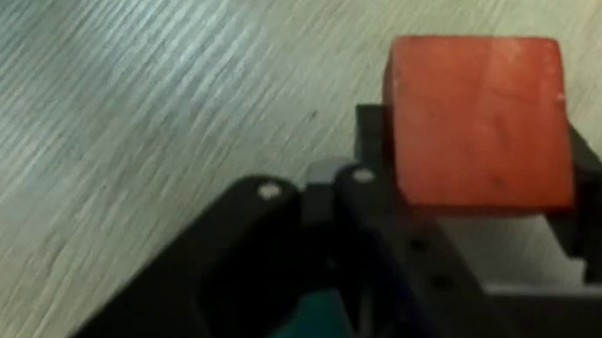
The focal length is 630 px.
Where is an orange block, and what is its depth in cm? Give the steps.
Position in the image: (475, 86)
Opposite edges: (390, 125), (566, 125)
Apparent size = 566 − 390 = 176 px
Physical size ≈ 3.9 cm
Depth = focal length × physical size / apparent size = 630 × 3.9 / 176 = 14.0 cm
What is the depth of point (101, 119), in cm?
27.9
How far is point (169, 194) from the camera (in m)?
0.278
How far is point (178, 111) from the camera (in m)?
0.283
